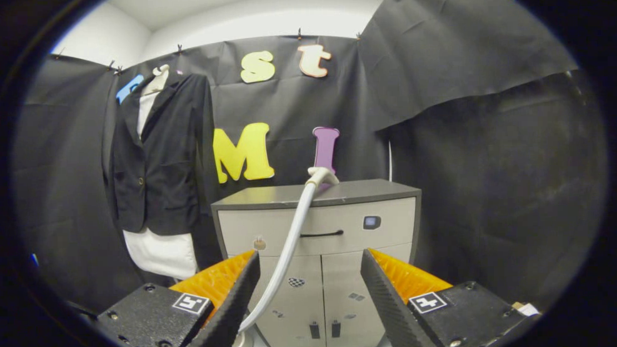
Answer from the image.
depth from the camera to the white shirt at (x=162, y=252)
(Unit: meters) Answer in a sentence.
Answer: The z-distance from the camera to the white shirt at (x=162, y=252) is 0.470 m.
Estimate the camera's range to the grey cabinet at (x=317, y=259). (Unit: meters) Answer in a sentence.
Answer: From where the picture was taken, the grey cabinet at (x=317, y=259) is about 0.475 m away.
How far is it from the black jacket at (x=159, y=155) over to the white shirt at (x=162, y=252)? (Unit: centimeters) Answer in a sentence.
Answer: The 3D distance between the black jacket at (x=159, y=155) and the white shirt at (x=162, y=252) comes to 35.8 cm.
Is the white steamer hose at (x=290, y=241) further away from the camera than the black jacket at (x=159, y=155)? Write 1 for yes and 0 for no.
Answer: 0
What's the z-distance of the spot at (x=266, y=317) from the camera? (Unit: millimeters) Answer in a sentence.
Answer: Looking through the camera, the spot at (x=266, y=317) is about 475 mm away.
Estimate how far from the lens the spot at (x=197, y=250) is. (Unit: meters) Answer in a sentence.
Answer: Looking through the camera, the spot at (x=197, y=250) is about 0.537 m away.
